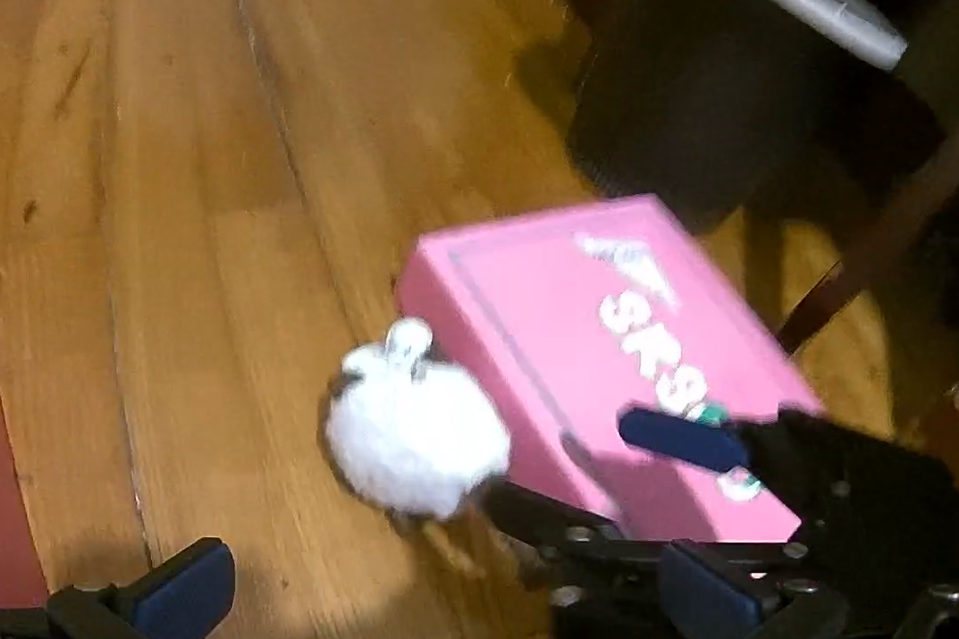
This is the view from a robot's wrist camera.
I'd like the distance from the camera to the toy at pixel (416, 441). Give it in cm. Approximately 27.5 cm.
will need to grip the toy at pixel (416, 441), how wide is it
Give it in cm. Approximately 7.5 cm.
